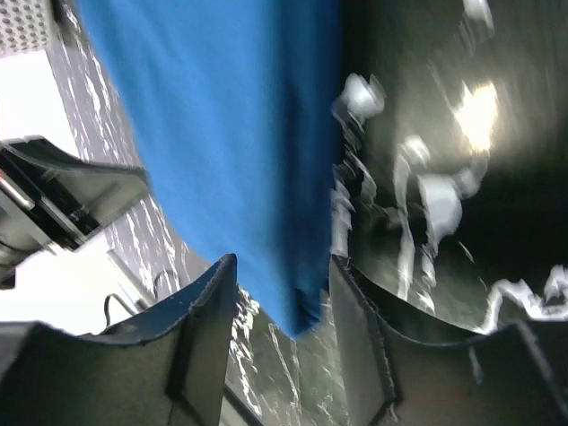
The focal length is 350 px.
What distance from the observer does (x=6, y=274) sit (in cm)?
32.0

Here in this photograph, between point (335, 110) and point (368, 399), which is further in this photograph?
point (335, 110)

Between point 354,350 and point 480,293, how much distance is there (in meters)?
0.050

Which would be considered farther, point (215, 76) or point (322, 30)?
point (215, 76)

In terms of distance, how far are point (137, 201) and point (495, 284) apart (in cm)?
27.7

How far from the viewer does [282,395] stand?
0.272 metres

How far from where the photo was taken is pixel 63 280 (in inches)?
28.71

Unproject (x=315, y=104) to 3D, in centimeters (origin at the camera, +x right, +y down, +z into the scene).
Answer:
(1.1, -3.8, 12.3)

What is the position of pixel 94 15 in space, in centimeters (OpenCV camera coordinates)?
(-11.8, -12.4, 22.0)

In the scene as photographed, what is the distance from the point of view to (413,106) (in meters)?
0.114

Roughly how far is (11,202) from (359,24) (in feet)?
0.964

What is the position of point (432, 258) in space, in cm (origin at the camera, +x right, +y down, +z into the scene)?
(5.4, 1.7, 12.6)

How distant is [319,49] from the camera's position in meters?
0.116

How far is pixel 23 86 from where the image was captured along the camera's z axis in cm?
59.9

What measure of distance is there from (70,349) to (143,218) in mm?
415

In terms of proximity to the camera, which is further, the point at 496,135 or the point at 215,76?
the point at 215,76

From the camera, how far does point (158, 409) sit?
6.4 cm

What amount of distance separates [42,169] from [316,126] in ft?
0.852

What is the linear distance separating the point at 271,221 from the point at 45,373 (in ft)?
0.375

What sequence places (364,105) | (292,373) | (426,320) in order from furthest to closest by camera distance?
(292,373) → (364,105) → (426,320)

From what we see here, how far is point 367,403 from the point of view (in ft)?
0.277

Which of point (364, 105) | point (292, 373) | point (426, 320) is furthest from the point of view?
point (292, 373)

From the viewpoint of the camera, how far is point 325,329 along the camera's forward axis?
0.196 m
